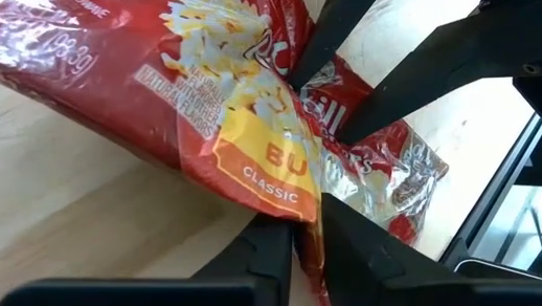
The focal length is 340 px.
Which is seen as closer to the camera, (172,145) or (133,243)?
(172,145)

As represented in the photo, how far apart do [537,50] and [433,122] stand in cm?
13.3

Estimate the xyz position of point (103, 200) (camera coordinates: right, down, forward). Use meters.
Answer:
(-0.058, 0.016, 0.116)

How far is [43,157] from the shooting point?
106mm

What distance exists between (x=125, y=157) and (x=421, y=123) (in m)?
0.195

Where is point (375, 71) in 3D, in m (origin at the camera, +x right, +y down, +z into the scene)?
(0.064, -0.050, 0.207)

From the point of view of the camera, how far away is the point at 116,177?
0.391 feet

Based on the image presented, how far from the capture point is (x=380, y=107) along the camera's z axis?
5.20 inches

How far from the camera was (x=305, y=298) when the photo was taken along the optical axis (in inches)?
6.38

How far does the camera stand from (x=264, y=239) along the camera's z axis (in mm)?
71

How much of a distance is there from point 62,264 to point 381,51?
199mm

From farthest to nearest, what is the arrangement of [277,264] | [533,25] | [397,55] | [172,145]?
1. [397,55]
2. [533,25]
3. [172,145]
4. [277,264]

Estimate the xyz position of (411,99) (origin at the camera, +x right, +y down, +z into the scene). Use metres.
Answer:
(0.053, -0.020, 0.128)

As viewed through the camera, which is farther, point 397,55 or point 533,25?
point 397,55

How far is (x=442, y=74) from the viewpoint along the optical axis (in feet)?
0.406

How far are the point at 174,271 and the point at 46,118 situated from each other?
7.0cm

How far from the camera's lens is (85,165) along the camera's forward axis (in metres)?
0.113

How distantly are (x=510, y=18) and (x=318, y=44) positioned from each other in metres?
0.065

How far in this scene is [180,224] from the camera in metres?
0.132

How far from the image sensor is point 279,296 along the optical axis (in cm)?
6.4

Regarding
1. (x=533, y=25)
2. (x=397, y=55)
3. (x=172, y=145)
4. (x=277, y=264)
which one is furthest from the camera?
(x=397, y=55)
